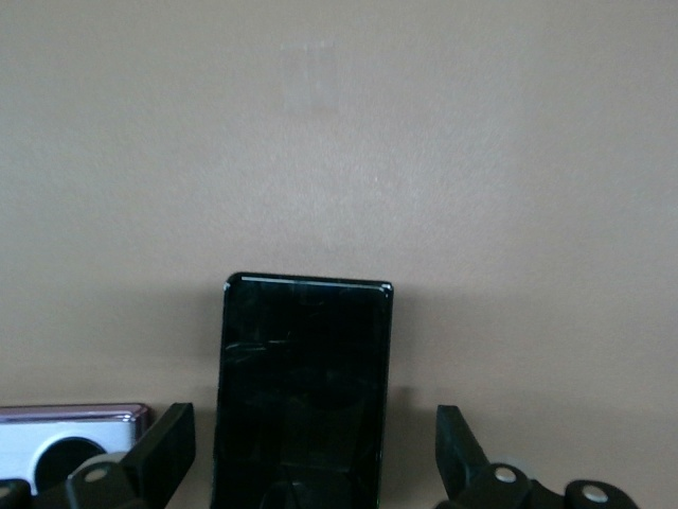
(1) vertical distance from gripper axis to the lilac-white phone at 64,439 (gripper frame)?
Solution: I'd say 0.012 meters down.
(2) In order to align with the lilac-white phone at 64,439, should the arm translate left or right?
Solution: Easy: left.
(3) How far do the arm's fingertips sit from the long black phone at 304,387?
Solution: Around 0.013 meters, I'd say.
